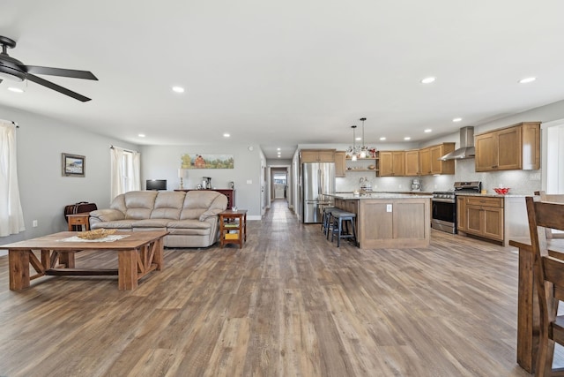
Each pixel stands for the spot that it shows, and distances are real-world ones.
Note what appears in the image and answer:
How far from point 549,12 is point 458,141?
4.93m

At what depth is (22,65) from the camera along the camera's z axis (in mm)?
2045

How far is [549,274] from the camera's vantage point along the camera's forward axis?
113cm

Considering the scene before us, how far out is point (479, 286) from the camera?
8.64 feet

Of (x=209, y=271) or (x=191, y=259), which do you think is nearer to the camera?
(x=209, y=271)

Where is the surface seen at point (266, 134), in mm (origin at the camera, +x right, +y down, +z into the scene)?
(-394, -1374, 6359)

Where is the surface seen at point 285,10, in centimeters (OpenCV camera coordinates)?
(3, -132, 184)

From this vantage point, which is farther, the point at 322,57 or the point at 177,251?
the point at 177,251

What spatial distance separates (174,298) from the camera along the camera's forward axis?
7.82 ft

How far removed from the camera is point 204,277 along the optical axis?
2951 mm

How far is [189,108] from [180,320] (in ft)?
11.0

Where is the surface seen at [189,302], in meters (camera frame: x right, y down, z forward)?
(-0.86, 1.05, 2.31)

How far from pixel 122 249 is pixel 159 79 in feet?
6.62

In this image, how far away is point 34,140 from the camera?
4598 millimetres

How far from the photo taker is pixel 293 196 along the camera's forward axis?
11.5m

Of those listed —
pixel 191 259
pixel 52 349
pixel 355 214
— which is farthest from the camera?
pixel 355 214

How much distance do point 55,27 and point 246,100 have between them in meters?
2.17

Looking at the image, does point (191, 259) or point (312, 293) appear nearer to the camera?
point (312, 293)

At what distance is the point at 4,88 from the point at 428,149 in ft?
27.8

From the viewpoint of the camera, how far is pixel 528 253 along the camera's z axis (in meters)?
1.39

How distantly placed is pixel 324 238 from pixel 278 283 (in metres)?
2.53

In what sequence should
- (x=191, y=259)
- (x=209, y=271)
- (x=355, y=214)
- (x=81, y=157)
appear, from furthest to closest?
1. (x=81, y=157)
2. (x=355, y=214)
3. (x=191, y=259)
4. (x=209, y=271)

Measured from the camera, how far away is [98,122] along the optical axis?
513 cm
